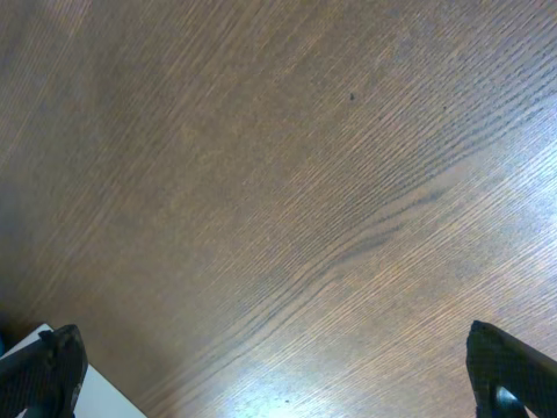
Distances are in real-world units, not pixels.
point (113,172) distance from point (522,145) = 11.8 in
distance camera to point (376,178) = 10.6 in
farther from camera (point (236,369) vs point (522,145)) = point (236,369)
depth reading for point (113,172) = 12.0 in
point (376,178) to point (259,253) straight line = 4.3 in
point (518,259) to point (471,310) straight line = 2.0 in
